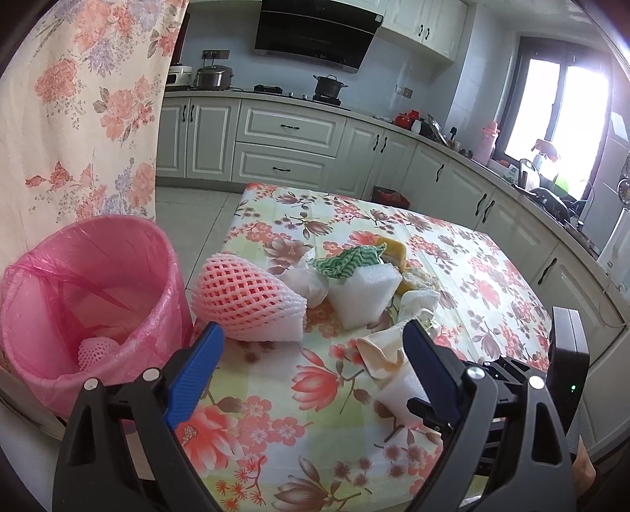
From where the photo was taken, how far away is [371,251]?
0.27m

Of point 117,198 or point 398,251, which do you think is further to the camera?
point 117,198

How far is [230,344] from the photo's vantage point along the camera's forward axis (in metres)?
0.24

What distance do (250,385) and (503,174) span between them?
6.517 ft

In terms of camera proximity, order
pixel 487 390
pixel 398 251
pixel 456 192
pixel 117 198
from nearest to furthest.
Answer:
pixel 487 390, pixel 398 251, pixel 117 198, pixel 456 192

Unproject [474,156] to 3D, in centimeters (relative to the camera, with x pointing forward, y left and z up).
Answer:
(149.7, -128.0, 82.0)

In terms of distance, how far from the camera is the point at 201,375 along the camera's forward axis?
0.09 m

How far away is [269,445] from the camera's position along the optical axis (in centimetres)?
16.5

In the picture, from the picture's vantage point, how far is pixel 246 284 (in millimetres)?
212

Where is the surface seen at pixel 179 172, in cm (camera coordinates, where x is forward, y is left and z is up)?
(161.2, 105.0, 68.4)

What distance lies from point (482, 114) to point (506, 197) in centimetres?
123.7

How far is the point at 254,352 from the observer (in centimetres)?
23.8

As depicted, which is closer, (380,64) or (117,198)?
(117,198)

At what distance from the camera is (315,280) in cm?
27.6

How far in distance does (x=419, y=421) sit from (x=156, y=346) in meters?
0.26

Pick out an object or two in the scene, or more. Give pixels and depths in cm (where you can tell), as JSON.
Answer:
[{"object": "pink-lined bin", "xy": [91, 299]}, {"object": "pink foam fruit net", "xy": [246, 303]}, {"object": "crumpled paper", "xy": [384, 351], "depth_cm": 24.9}]

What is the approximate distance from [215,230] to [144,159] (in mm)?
926

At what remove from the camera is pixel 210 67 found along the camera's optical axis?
1259 mm
